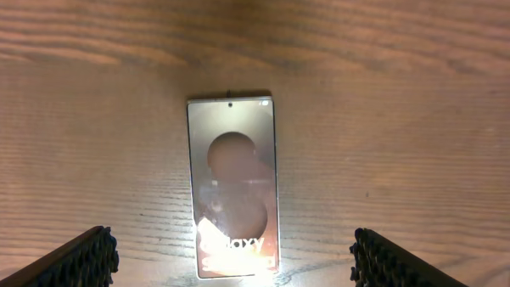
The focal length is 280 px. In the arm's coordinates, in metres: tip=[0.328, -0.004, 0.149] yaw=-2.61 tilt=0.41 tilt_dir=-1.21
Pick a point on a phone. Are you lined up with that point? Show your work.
Phone: at (230, 121)
Going straight down, the gripper lands at: (226, 175)
Error right in the image ~ 0.002 m
Error up in the image ~ 0.047 m
Image right, in the arm's axes = (cos(yaw), sin(yaw)) = (cos(-2.61), sin(-2.61)) = (-0.862, -0.507)
Image up, in the arm's axes = (-sin(yaw), cos(yaw)) = (0.507, -0.862)
Move = error right * image right + error up * image up = 0.002 * (-0.862, -0.507) + 0.047 * (0.507, -0.862) = (0.022, -0.042) m
New position = tip + move = (0.328, -0.004) + (0.022, -0.042) = (0.350, -0.046) m
Distance to move = sqrt(0.022**2 + (-0.042)**2) = 0.047 m
Lined up (within 0.02 m)? 0.047 >= 0.02, so no
